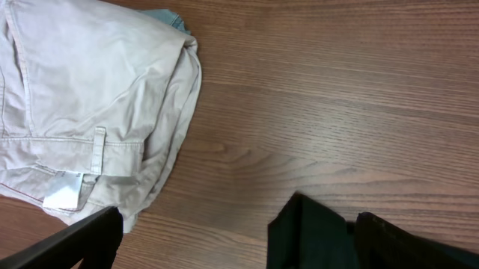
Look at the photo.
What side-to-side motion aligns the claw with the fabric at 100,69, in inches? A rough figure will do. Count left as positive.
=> 7
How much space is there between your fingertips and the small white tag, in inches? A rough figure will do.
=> 11
